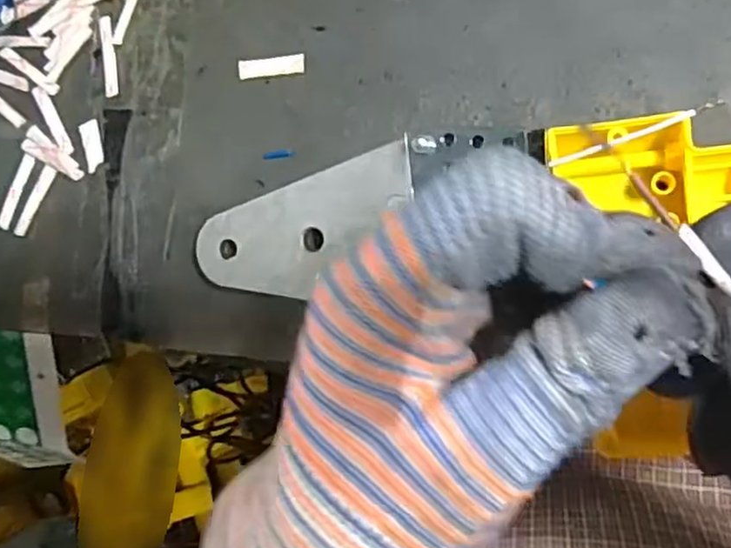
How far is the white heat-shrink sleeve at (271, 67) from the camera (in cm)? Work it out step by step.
Opposite edges: (237, 71), (305, 64)
Actual size ≈ 2.8 cm
Size in the image = √((305 − 237)² + (71 − 64)²) = 68 px
Focal length ≈ 680 px
Distance from the camera = focal length × actual size / size in the image = 680 × 2.8 / 68 = 28.0 cm
